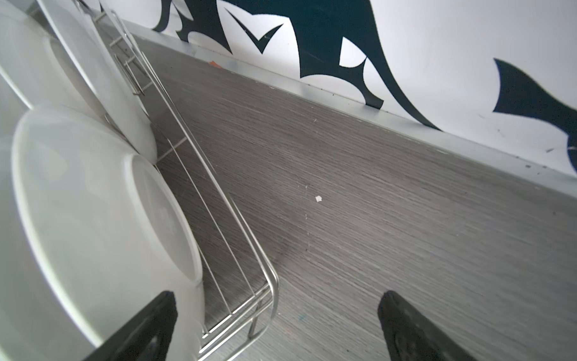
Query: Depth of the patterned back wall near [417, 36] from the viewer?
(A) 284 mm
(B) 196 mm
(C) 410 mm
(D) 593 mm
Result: B
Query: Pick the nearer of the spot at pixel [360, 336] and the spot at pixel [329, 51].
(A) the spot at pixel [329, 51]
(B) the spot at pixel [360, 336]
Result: B
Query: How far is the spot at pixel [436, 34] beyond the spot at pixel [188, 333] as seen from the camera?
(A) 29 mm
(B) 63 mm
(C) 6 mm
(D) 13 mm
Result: B
